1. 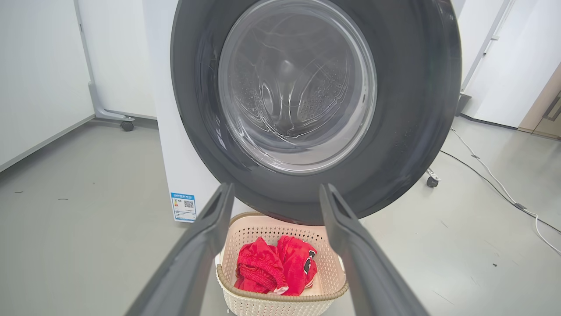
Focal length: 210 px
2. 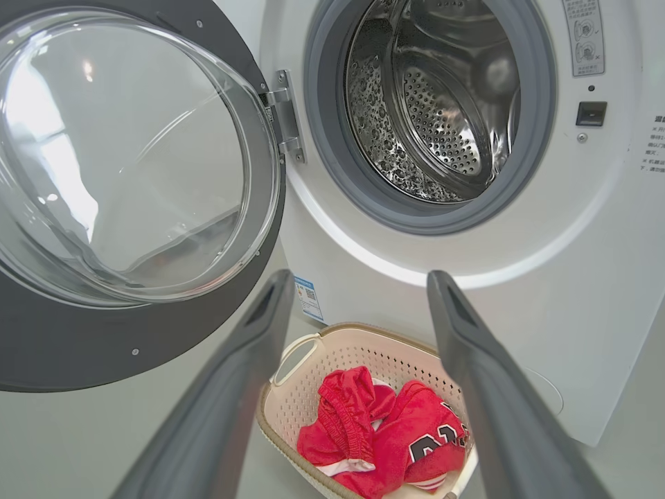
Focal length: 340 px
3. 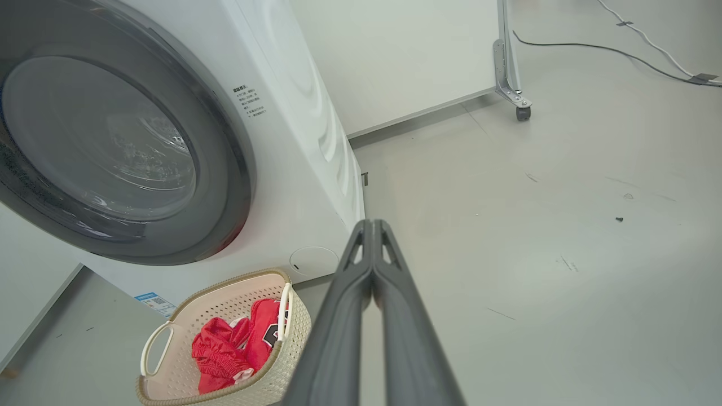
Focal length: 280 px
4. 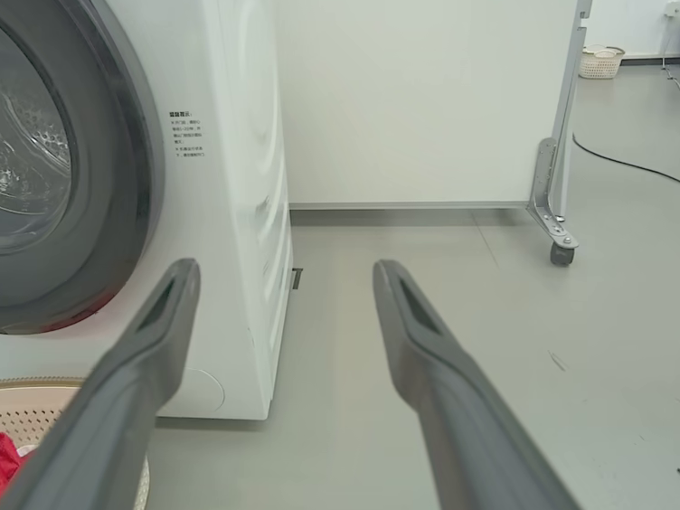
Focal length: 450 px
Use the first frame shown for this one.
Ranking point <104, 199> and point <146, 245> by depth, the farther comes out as point <104, 199>.
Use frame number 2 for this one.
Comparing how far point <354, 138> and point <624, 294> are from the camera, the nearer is point <624, 294>.
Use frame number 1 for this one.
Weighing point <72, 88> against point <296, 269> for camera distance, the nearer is point <296, 269>.
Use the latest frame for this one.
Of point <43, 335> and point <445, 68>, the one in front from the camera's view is point <43, 335>.
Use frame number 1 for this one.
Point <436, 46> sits 237 mm from the camera.
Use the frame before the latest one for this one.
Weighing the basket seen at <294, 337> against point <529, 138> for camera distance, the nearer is the basket seen at <294, 337>.
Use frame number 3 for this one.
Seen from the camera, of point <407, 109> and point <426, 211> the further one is point <407, 109>.
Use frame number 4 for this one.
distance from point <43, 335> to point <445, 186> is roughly 971 mm
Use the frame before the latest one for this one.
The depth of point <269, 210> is 569 mm.
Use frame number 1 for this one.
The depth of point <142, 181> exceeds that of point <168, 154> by 264 mm.
